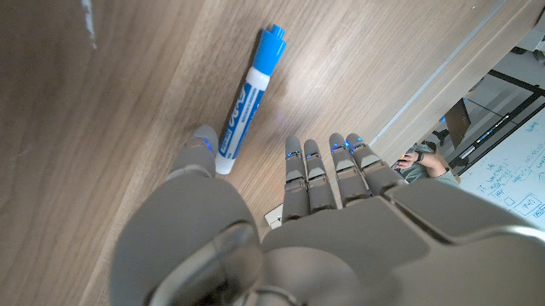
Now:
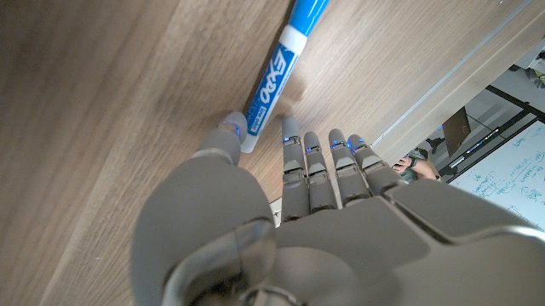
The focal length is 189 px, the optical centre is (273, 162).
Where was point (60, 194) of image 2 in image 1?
[93, 215]
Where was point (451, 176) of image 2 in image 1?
[462, 167]
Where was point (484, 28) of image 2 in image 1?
[467, 26]
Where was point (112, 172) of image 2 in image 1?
[134, 194]
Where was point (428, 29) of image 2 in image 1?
[408, 37]
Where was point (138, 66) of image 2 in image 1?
[151, 109]
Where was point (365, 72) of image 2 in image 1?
[351, 83]
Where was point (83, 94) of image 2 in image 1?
[110, 136]
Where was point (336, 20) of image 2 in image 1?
[316, 46]
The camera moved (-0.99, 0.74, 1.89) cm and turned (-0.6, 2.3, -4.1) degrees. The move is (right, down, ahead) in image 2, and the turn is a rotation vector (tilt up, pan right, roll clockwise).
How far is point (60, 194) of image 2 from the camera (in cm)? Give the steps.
Match in image 1: (93, 215)
Lens distortion: small
With the camera's turn undone = (93, 215) rotated by (0.6, -2.3, 4.1) degrees = (75, 201)
Shift in x = 75 − 60 = 15 px
Pixels from centre = 75 − 273 = -198 px
Depth = (focal length × move right − pixels from centre × move ahead) / shift = (189 × (-0.99) − (-198) × 1.89) / 15 = (-187.11 − (-374.22)) / 15 = 187.11 / 15 = 12.5 cm
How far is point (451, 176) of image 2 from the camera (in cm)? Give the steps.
Match in image 1: (462, 167)
Lens distortion: small
With the camera's turn undone = (462, 167) rotated by (0.6, -2.3, 4.1) degrees = (447, 178)
Shift in x = 447 − 451 = -4 px, too small to triangulate
Depth by eye ≈ 165.9 cm
